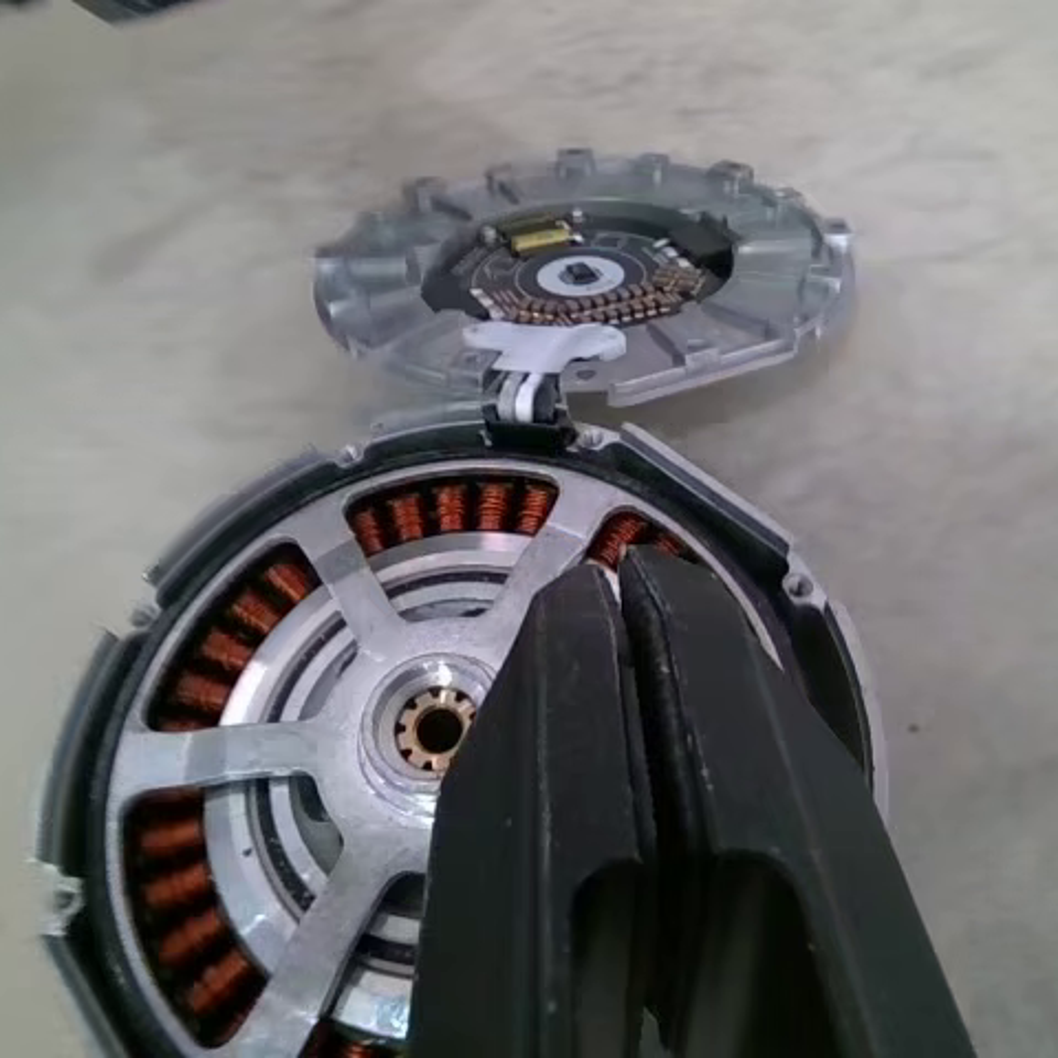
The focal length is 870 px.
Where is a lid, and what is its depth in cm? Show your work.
Pixel: (719, 274)
Edge pixels: (316, 260), (852, 292)
Size in the image = √((852 − 316)² + (292 − 260)²) = 537 px
True size ≈ 10.3 cm
Distance from the camera = focal length × true size / size in the image = 870 × 10.3 / 537 = 16.7 cm
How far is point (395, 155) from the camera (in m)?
0.228
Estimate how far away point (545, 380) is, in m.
0.138
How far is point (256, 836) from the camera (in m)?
0.106
